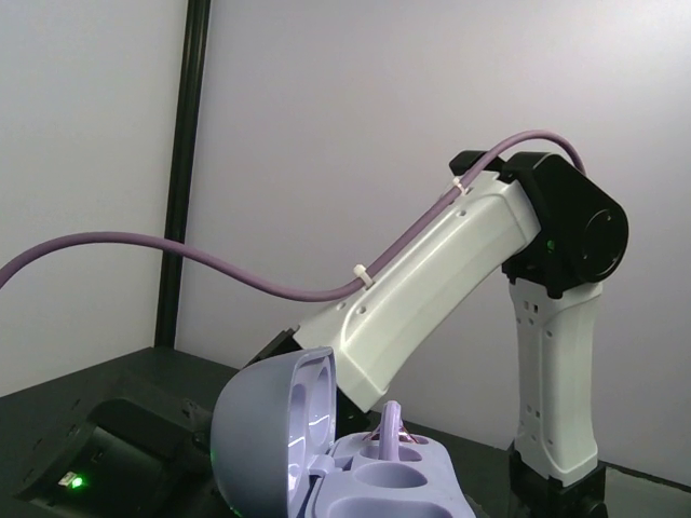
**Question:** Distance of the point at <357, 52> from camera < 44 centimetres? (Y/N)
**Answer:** N.

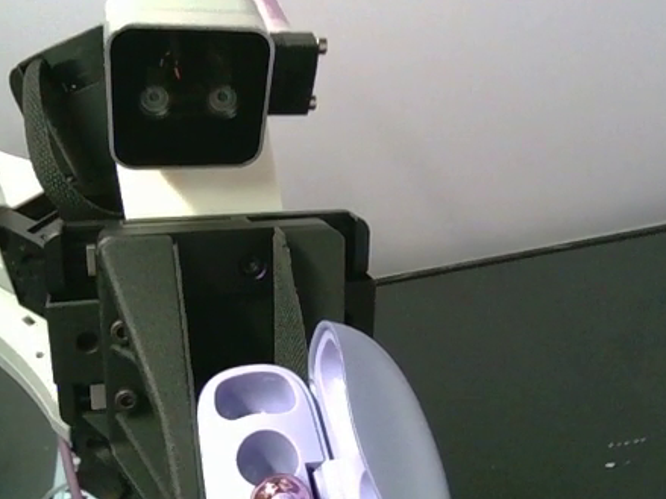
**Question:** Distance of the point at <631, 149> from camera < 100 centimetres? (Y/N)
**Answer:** Y.

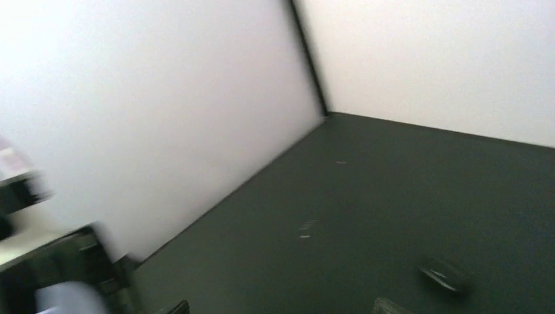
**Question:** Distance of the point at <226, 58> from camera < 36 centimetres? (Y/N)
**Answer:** N.

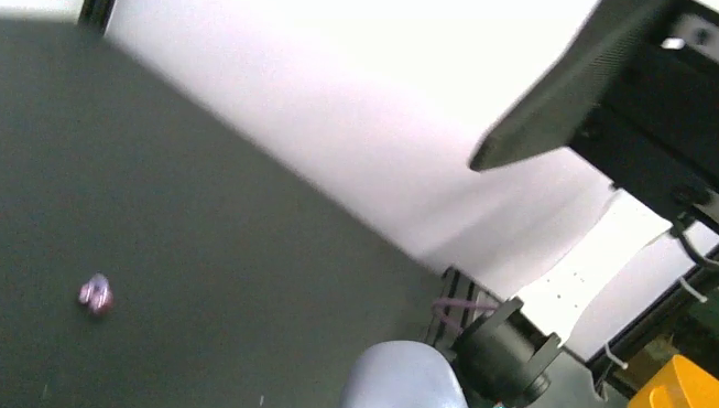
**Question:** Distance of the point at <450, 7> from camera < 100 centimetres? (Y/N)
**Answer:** Y.

